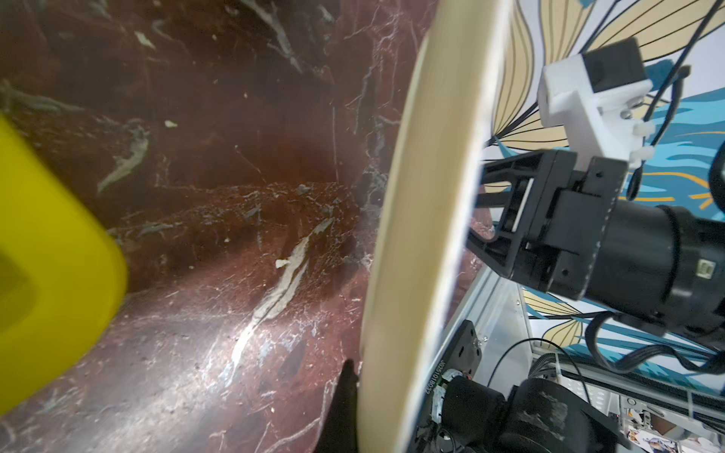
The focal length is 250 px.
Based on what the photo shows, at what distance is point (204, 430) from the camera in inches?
5.92

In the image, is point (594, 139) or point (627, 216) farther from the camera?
point (594, 139)

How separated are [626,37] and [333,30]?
342 millimetres

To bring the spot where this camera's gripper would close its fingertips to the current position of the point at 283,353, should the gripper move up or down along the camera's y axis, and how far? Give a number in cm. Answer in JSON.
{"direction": "down", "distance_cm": 3.6}

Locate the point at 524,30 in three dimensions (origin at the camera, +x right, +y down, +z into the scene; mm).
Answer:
(221, -249, 346)

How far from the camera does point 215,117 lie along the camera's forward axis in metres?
0.156

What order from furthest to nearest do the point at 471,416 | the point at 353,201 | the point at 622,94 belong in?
the point at 471,416 > the point at 353,201 > the point at 622,94

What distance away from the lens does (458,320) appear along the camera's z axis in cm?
35.4

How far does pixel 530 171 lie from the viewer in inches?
5.52

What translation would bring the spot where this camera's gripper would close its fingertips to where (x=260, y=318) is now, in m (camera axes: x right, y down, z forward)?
(-0.068, 0.008, 0.079)

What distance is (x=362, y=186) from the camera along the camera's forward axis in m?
0.237

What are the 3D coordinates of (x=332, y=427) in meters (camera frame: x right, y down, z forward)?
(-0.008, 0.048, 0.064)

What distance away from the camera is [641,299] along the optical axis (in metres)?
0.126

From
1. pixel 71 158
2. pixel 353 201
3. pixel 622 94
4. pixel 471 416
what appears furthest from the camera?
pixel 471 416

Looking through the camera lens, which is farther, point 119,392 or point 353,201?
point 353,201

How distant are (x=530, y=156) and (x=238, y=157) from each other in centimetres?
17.4

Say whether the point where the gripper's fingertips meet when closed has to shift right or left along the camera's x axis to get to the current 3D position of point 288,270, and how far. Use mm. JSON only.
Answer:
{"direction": "left", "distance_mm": 54}

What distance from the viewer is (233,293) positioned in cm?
16.2

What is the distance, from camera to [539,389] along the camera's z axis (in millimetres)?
242

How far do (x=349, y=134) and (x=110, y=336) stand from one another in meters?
0.199

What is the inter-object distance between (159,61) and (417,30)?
0.275 meters

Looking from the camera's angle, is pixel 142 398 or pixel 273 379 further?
pixel 273 379

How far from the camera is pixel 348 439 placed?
0.061 m

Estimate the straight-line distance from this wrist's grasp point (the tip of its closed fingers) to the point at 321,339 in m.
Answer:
0.121

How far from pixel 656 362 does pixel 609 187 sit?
0.539 m

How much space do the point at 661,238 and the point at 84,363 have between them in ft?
0.919

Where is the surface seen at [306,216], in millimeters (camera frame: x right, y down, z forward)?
(-44, -7, 197)
